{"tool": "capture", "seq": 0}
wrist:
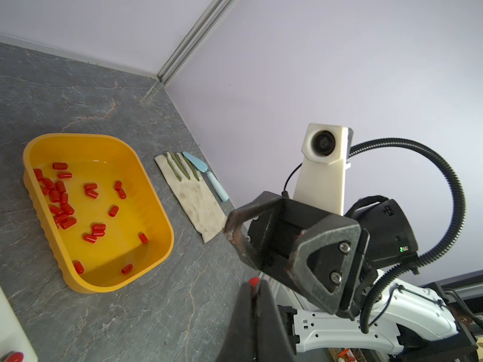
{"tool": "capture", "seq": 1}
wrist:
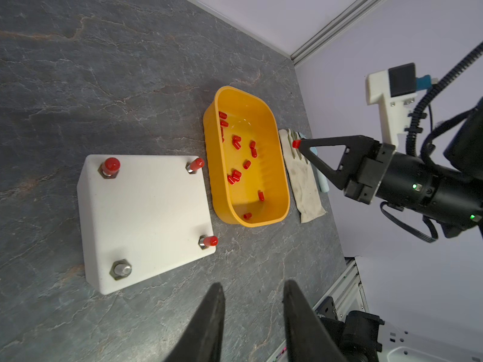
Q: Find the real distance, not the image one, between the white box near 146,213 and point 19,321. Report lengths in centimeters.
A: 15.7 cm.
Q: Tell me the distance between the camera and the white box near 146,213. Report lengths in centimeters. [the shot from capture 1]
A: 19.4 cm.
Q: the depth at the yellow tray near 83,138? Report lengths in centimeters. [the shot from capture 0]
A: 36.2 cm.
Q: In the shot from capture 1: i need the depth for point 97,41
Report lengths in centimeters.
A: 30.5 cm.
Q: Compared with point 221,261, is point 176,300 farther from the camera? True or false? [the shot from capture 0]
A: False.
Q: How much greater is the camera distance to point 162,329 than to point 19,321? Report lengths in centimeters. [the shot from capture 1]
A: 7.4 cm.
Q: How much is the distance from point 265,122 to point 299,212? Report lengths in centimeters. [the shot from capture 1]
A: 24.4 cm.
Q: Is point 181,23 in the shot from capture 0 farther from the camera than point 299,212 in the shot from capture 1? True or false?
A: True.
